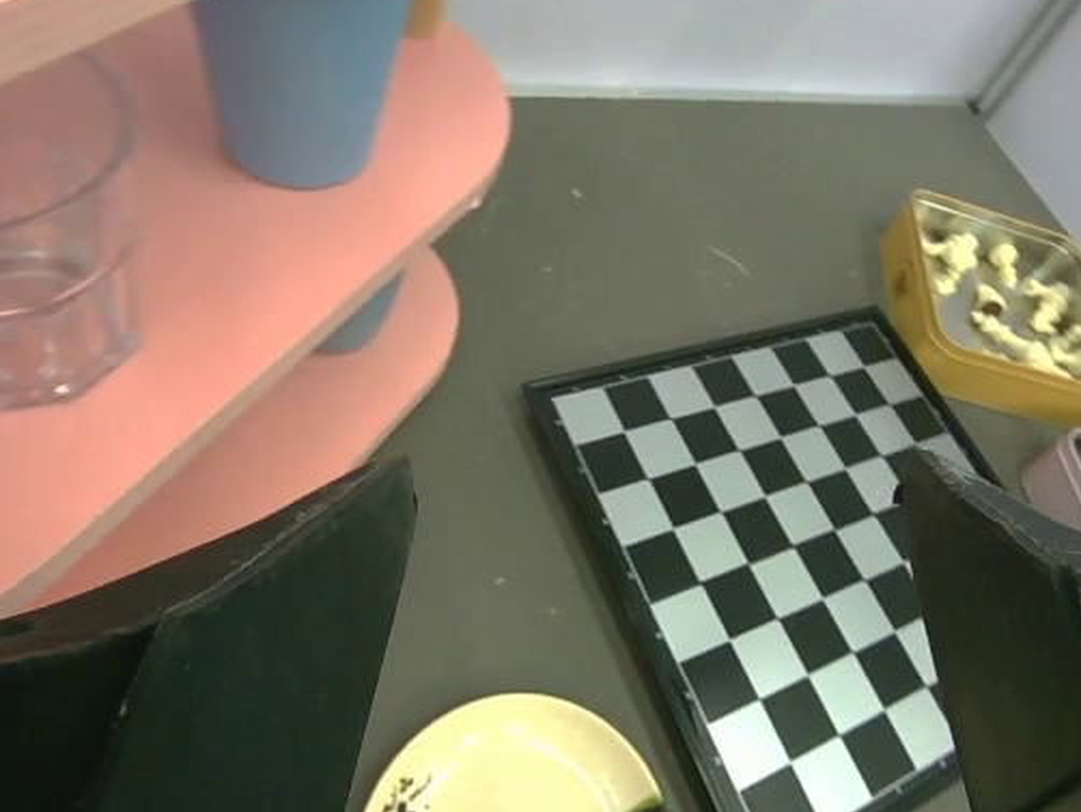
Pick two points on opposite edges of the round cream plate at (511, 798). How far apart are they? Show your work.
Real size ≈ 13.9 cm
Edges: (373, 788), (660, 788)
Size in the image = 660 − 373 = 287 px
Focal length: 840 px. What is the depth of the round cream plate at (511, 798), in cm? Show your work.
Depth = focal length × real size ÷ size in the image = 840 × 13.9 ÷ 287 = 40.7 cm
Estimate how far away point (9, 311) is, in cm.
22.0
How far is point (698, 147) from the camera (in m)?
0.769
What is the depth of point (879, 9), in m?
0.849
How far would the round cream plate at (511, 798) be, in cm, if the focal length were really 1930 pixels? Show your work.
Depth = focal length × real size ÷ size in the image = 1930 × 13.9 ÷ 287 = 93.5 cm
